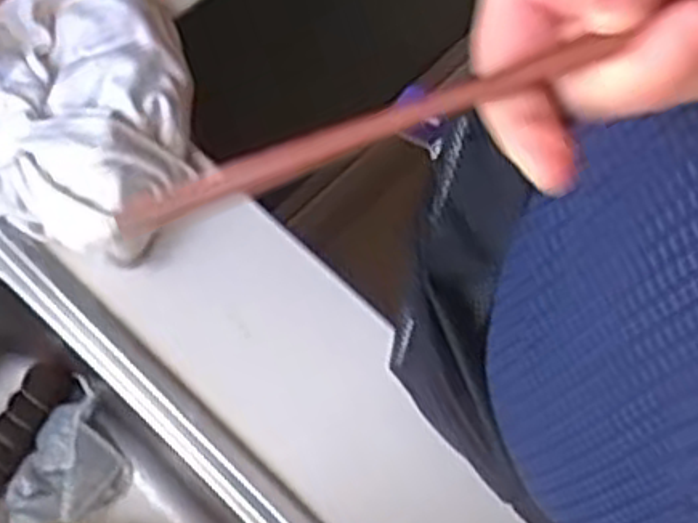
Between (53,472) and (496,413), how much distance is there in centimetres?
41.9

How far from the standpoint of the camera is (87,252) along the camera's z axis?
0.657 m

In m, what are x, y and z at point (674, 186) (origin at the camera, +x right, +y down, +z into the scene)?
(0.112, -0.025, 0.352)

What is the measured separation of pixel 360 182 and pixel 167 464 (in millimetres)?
626

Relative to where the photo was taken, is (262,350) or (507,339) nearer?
(507,339)

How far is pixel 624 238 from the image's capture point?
0.384m

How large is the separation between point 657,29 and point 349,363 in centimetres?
39.8

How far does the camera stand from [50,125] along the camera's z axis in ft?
2.248

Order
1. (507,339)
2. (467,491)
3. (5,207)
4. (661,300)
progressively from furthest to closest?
1. (5,207)
2. (467,491)
3. (507,339)
4. (661,300)

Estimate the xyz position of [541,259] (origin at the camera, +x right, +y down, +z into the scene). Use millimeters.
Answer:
(87, -1, 459)

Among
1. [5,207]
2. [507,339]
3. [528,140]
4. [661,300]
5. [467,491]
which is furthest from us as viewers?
[5,207]

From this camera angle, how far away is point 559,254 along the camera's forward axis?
440 mm

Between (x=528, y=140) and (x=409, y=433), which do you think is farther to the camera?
(x=409, y=433)

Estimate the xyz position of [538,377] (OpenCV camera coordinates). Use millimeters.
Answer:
(87, 54, 465)

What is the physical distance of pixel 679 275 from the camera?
35.8cm

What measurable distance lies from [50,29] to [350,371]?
332 mm

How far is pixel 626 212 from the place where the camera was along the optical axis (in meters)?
0.381

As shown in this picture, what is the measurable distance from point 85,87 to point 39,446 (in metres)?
0.295

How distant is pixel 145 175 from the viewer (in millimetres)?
672

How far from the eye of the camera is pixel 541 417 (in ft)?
1.520

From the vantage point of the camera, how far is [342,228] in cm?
141.1

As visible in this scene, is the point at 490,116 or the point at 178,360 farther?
the point at 178,360

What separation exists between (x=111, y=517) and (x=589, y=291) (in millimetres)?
527
